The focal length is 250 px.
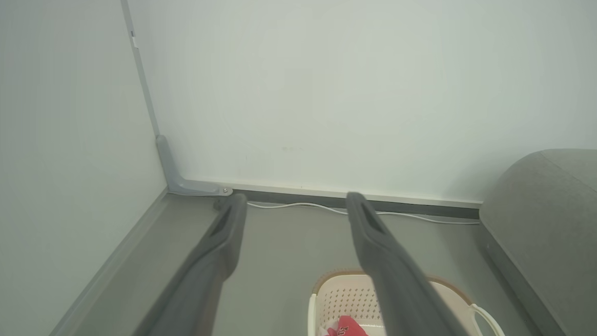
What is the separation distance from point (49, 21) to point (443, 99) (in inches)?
34.05

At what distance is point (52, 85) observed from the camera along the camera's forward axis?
1.415ft

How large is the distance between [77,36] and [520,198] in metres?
1.014

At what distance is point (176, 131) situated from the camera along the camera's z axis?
790 mm

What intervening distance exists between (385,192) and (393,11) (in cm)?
53.3

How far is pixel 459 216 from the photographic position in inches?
34.63

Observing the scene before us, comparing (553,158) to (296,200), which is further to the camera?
(296,200)

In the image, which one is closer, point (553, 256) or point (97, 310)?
point (553, 256)

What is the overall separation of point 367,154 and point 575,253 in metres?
0.515

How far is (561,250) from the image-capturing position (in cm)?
44.8

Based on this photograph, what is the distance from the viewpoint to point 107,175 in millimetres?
579

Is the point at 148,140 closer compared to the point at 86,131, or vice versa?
the point at 86,131

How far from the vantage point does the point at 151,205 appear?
0.759 metres

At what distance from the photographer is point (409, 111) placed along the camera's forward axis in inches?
27.78

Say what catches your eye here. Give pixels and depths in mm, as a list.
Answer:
- basket (326, 300): 495 mm

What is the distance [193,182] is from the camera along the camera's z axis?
86.1cm

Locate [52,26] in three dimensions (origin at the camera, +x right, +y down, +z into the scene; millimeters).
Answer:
(-423, -244, 420)

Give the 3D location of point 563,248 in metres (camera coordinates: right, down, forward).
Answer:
(0.518, 0.156, 0.444)
